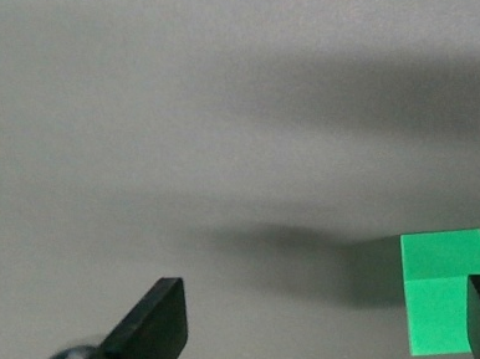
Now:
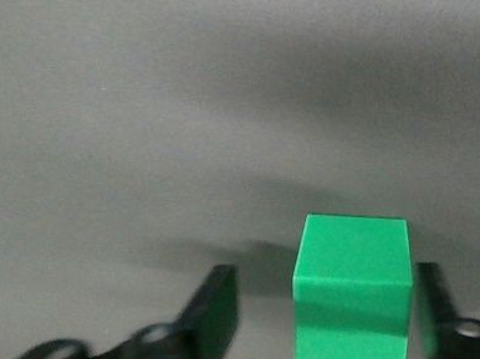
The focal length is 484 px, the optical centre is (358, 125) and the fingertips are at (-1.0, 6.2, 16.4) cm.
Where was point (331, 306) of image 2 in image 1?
[434, 301]
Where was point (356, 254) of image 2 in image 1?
[445, 259]
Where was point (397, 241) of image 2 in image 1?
[477, 246]
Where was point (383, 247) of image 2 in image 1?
[466, 252]
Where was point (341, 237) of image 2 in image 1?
[431, 248]
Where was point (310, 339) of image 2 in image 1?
[420, 330]
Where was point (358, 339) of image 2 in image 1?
[459, 327]
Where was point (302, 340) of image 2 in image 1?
[415, 332]
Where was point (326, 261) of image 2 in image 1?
[424, 267]
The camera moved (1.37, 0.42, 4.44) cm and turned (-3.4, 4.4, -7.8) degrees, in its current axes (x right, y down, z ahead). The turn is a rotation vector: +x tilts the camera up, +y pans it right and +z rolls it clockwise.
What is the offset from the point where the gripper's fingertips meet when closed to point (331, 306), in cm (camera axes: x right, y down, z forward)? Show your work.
Same point in image 1: (434, 301)
Lens distortion: small
Corrected for the turn = (434, 301) rotated by (3.4, -4.4, 7.8) degrees = (373, 274)
Disparity in x = 373 − 331 = 42 px
Pixels from centre = 373 − 358 = 15 px
Depth = (focal length × move right − pixels from centre × move ahead) / disparity = (484 × 1.37 − 15 × 4.44) / 42 = (663.08 − 66.6) / 42 = 596.48 / 42 = 14.2 cm
Right of the camera = (x − centre x) × depth / focal length = (331 − 358) × 14.2 / 484 = -0.8 cm
Down from the camera = (y − centre y) × depth / focal length = (306 − 125) × 14.2 / 484 = 5.3 cm
Offset = (right, down, depth) − fingertips = (-0.8, 5.3, 14.2) − (-1.0, 6.2, 16.4) = (0.2, -0.9, -2.2) cm
Between the fingers? maybe
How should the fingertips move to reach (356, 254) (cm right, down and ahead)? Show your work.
Same point in image 1: (445, 259)
Lens distortion: small
Corrected for the turn = (445, 259) rotated by (3.4, -4.4, 7.8) degrees = (390, 235)
Disparity in x = 390 − 356 = 34 px
Pixels from centre = 390 − 358 = 32 px
Depth = (focal length × move right − pixels from centre × move ahead) / disparity = (484 × 1.37 − 32 × 4.44) / 34 = (663.08 − 142.08) / 34 = 521 / 34 = 15.3 cm
Right of the camera = (x − centre x) × depth / focal length = (356 − 358) × 15.3 / 484 = -0.1 cm
Down from the camera = (y − centre y) × depth / focal length = (254 − 125) × 15.3 / 484 = 4.1 cm
Offset = (right, down, depth) − fingertips = (-0.1, 4.1, 15.3) − (-1.0, 6.2, 16.4) = (0.9, -2.1, -1.1) cm
Between the fingers? no
